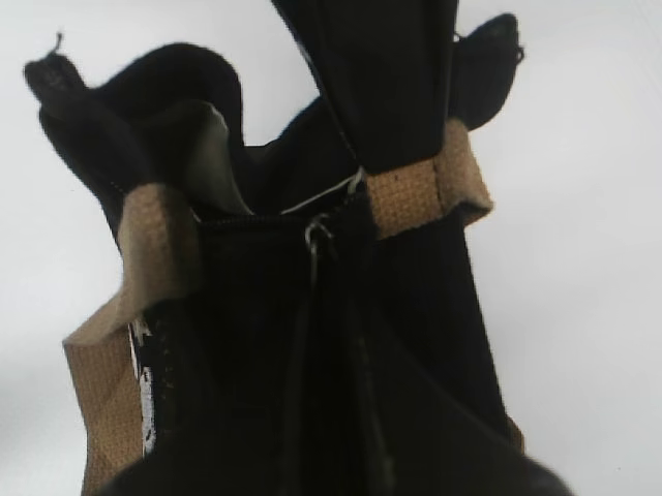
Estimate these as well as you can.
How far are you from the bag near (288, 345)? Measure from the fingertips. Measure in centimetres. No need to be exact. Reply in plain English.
The straight-line distance between the gripper tips and the bag near (288, 345) is 3 cm.
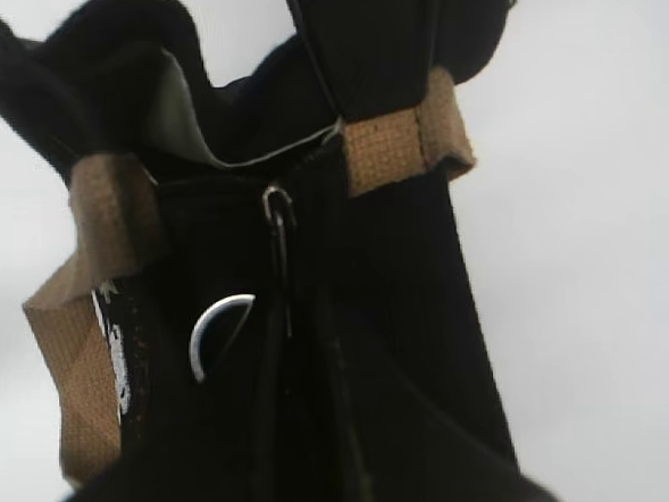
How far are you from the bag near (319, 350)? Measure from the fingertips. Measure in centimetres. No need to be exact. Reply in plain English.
The straight-line distance between the gripper tips and the bag near (319, 350) is 3 cm.
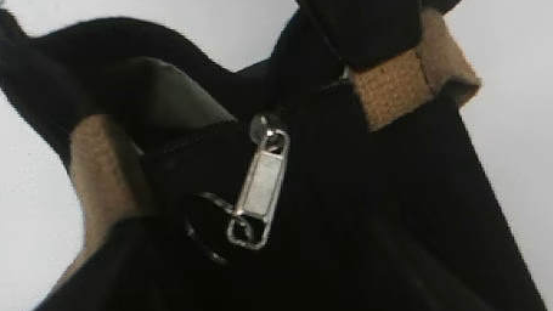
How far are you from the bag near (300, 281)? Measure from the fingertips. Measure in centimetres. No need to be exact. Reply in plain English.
The straight-line distance between the gripper tips and the bag near (300, 281) is 1 cm.
